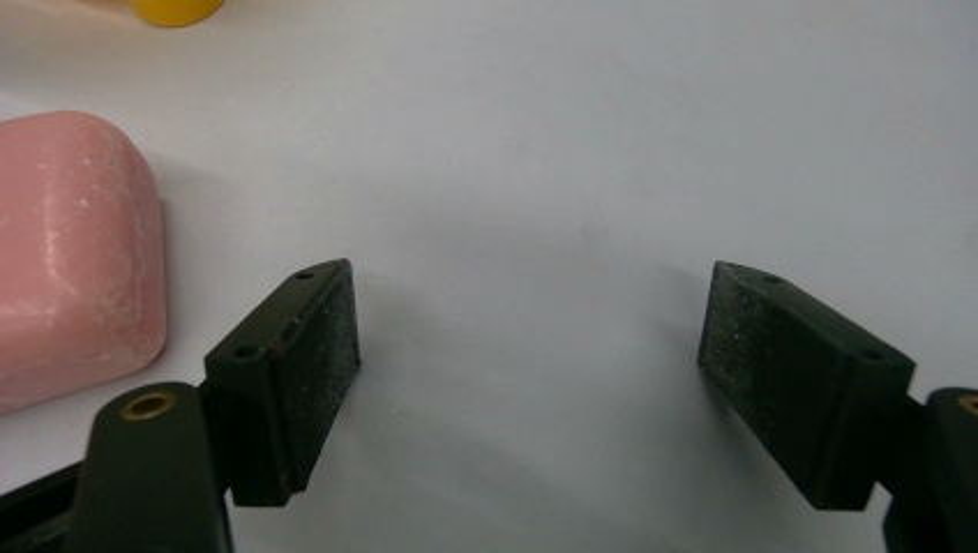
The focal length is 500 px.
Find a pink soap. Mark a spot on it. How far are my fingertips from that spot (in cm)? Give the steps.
Where the fingertips would meet: pixel (527, 305), depth ≈ 11.2 cm
Pink soap: pixel (84, 286), depth ≈ 8.4 cm
Forward = object depth - fingertip depth = 8.4 - 11.2 = -2.8 cm
Right of the fingertips ≈ -7.7 cm
Down from the fingertips ≈ -0.5 cm
Distance = √(forward² + right² + down²) = √((-2.8)² + (-7.7)² + (-0.5)²) = 8.2 cm
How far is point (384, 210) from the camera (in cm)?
12.2
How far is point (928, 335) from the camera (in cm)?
11.1
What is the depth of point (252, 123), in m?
0.135
